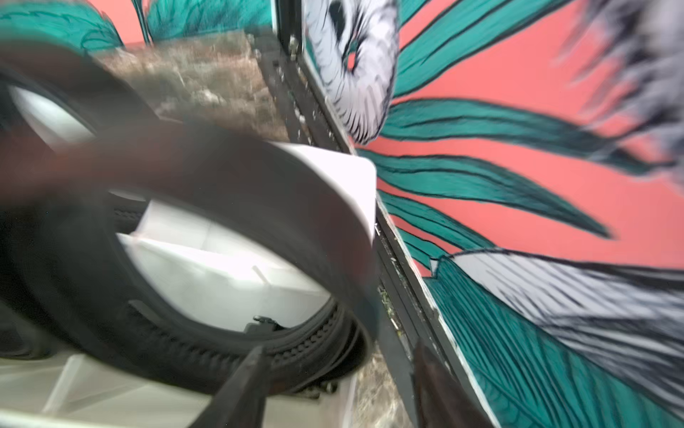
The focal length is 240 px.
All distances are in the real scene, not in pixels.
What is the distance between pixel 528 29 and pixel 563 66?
2.4 centimetres

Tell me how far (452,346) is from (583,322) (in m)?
0.133

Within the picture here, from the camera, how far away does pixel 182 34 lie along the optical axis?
323 millimetres

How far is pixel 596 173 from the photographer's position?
4.43 inches

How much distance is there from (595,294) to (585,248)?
24 mm

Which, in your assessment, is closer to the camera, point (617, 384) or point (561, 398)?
point (617, 384)

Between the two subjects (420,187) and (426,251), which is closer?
(420,187)

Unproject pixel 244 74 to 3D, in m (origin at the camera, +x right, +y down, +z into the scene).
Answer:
(-0.116, -0.166, 0.295)

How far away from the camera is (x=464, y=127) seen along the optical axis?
16.8cm

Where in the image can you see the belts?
(304, 348)

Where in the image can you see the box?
(356,178)

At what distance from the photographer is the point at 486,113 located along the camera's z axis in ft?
0.491

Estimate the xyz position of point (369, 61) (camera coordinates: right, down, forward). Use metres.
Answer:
(0.031, -0.147, 0.240)

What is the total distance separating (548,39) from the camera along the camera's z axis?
0.112m

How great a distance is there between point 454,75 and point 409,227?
0.148 meters

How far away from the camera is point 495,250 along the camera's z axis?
0.582 ft

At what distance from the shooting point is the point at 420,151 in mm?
216

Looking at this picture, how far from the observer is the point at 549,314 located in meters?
0.155
